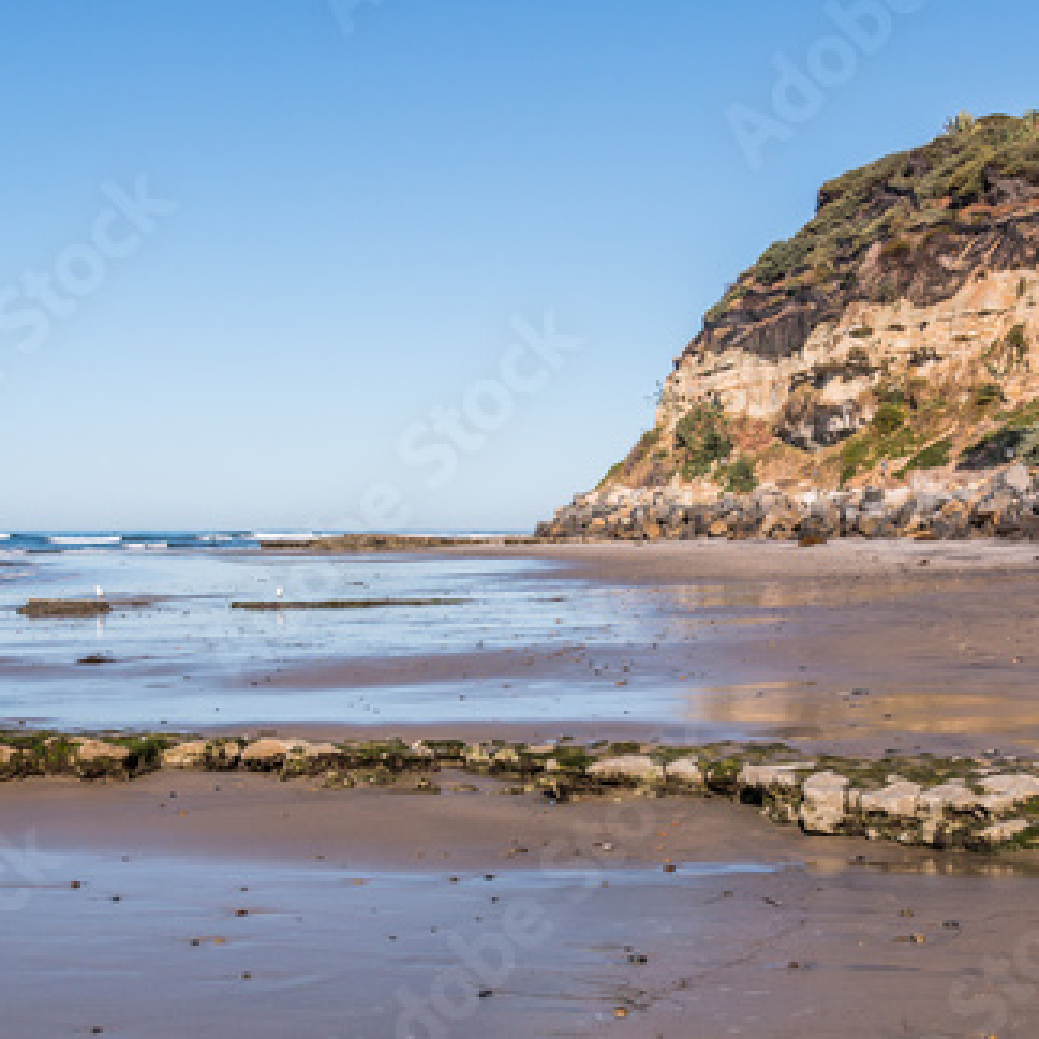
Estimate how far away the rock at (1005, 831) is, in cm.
581.2
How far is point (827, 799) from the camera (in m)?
6.250
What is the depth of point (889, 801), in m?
6.121
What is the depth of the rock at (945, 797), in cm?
602.0
